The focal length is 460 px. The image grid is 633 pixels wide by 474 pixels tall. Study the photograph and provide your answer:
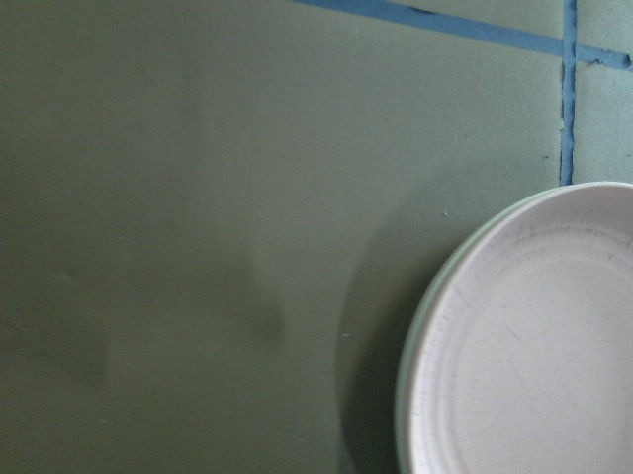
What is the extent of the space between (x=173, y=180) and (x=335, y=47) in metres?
0.11

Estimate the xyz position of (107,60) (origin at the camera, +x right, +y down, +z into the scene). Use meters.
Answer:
(-0.095, -0.081, 0.207)

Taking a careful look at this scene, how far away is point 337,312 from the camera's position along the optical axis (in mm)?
236

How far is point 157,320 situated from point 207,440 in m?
0.06

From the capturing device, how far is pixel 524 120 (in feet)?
0.90

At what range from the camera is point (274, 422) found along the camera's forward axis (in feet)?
0.74

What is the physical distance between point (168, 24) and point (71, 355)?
0.16 meters

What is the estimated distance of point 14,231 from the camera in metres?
0.20

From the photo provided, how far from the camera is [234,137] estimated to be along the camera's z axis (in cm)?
22.2

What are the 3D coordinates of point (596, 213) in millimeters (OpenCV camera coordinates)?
(154, -14, 252)

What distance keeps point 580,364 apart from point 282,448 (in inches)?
6.94

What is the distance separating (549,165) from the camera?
0.28m

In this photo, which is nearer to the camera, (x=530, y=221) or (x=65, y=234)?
(x=65, y=234)

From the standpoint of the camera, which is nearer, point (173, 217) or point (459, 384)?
point (173, 217)

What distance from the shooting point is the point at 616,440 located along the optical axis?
271 mm

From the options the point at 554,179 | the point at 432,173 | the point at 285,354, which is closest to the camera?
the point at 285,354

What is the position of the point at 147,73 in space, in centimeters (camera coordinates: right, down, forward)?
(-7.8, -7.7, 21.2)

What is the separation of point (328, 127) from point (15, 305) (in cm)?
16.5

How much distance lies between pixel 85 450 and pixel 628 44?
0.39 m

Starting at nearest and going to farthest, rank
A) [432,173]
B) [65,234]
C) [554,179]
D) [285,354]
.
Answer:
[65,234] < [285,354] < [432,173] < [554,179]

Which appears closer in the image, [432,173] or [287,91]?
[287,91]

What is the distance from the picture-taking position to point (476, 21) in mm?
263

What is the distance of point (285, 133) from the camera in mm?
230
